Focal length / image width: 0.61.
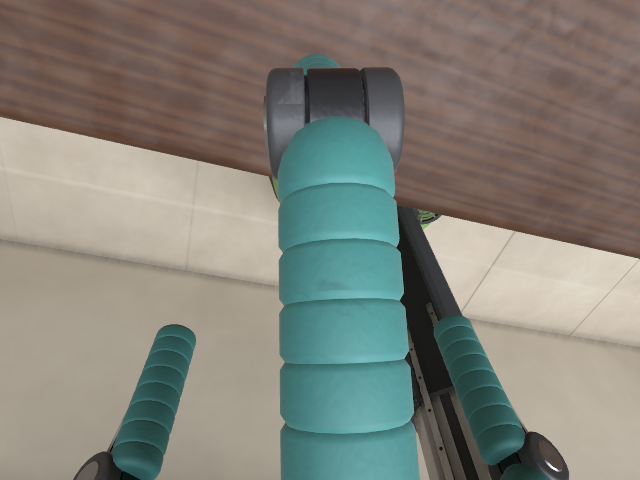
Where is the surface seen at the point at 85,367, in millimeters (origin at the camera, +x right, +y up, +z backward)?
(-677, -368, -1154)

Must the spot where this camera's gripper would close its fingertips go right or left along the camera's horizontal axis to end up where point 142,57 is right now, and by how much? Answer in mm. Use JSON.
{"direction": "left", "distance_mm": 157}

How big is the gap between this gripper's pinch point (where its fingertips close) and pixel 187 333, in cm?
5.1

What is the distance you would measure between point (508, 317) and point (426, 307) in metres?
1.26

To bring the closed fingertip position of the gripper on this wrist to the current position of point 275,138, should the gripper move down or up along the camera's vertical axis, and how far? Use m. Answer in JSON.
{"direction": "up", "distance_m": 0.021}

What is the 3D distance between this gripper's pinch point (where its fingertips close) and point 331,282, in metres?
0.09

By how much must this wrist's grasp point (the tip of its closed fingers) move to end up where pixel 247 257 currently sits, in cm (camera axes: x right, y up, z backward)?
(-28.1, -5.9, -142.9)

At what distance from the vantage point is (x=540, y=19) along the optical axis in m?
0.35

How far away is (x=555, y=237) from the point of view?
502mm

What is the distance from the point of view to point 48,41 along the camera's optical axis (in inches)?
13.62

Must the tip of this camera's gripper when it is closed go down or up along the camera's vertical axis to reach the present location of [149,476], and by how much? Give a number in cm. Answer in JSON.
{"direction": "down", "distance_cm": 5.4}

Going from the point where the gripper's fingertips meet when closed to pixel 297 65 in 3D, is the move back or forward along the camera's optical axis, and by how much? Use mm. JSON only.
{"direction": "back", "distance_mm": 42}

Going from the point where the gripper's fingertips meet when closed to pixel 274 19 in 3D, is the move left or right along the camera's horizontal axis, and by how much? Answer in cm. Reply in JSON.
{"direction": "left", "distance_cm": 3.8}

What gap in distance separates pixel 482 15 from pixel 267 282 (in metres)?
1.39

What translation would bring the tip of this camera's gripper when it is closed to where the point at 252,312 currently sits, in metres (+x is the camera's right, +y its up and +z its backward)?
(-0.252, -0.262, -1.368)

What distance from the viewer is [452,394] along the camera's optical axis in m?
0.64

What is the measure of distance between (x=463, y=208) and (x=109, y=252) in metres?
1.42

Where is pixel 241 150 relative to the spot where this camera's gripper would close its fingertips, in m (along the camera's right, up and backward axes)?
(-0.080, 0.101, -0.281)

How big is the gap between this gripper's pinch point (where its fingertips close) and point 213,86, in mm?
304

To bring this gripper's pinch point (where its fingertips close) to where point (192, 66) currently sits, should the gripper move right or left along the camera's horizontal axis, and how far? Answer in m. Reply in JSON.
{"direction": "left", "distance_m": 0.115}
